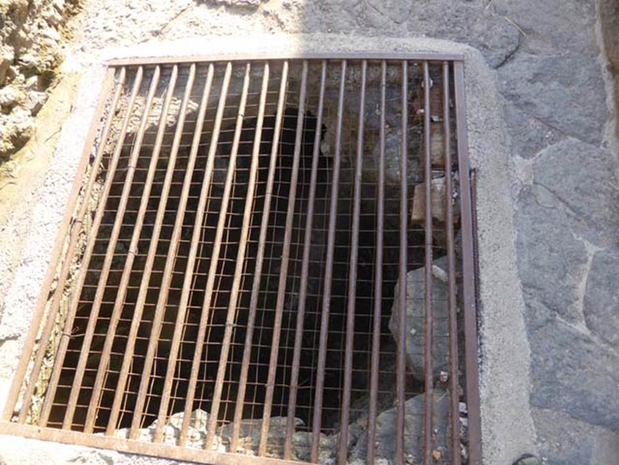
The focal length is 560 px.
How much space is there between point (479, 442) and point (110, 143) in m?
2.02

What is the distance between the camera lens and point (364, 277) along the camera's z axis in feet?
11.3

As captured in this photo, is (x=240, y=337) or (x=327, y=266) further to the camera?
(x=240, y=337)

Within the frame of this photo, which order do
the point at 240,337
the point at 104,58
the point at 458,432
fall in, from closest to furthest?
the point at 458,432 < the point at 104,58 < the point at 240,337

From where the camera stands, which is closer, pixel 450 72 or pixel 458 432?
pixel 458 432

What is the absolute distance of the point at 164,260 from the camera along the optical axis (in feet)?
10.7

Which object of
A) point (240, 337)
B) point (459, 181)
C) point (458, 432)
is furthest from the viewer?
point (240, 337)

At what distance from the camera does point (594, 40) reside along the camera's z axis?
258cm

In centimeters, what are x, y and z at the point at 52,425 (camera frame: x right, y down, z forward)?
(-117, 89, 257)

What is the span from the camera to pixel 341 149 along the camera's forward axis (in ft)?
8.76

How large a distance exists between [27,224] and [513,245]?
2.03m

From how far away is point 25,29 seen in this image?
270cm

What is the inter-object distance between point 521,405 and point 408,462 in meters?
0.44

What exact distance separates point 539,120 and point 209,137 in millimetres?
1582

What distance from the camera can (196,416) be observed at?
2.10 meters

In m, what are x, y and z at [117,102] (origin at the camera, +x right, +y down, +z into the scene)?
(-0.92, -0.62, 2.70)

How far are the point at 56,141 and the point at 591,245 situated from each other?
7.77 ft

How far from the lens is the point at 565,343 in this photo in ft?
6.63

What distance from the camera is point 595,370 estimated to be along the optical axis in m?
1.97

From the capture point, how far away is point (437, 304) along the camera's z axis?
215cm

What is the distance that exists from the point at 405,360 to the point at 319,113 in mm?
1146

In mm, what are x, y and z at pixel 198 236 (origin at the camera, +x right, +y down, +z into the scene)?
(-459, 15, 2326)

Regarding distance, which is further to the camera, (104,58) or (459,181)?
(104,58)
